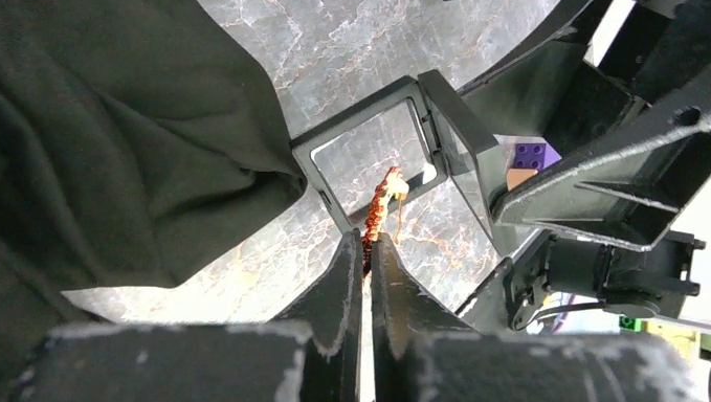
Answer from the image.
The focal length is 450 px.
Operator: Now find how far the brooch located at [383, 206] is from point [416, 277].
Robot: Close to 22.3 centimetres.
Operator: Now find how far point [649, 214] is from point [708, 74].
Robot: Close to 6.3 centimetres.
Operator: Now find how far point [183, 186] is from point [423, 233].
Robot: Close to 21.1 centimetres.
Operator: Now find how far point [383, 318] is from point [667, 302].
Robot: Close to 44.7 centimetres.
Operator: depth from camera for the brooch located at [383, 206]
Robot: It's about 14.1 centimetres away.
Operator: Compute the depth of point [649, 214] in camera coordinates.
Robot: 19.6 centimetres.
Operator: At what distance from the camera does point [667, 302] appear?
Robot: Its depth is about 41.4 centimetres.
